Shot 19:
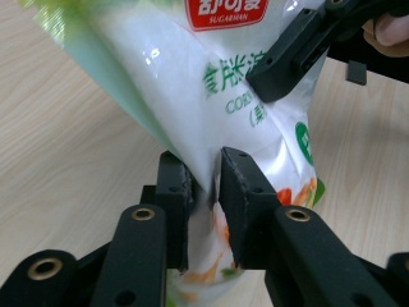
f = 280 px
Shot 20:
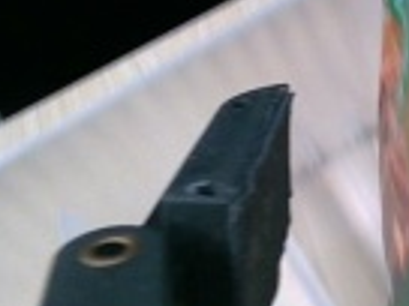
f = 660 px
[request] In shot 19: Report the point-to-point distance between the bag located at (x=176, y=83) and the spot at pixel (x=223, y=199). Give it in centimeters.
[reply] 4.2
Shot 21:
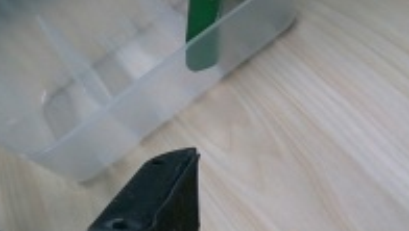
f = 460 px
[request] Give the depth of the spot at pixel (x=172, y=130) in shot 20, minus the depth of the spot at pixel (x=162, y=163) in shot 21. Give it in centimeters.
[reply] 20.5
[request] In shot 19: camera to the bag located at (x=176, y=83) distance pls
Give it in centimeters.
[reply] 8.3
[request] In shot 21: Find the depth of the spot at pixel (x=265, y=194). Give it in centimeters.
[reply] 27.2
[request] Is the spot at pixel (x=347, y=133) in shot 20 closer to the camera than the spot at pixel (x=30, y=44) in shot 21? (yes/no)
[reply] Yes
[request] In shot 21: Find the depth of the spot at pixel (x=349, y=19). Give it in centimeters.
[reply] 33.4
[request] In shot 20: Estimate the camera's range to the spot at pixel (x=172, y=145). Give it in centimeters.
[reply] 30.4
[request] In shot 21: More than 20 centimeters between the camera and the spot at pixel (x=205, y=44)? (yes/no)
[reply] Yes
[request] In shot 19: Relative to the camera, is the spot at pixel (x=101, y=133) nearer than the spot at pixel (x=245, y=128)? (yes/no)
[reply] No
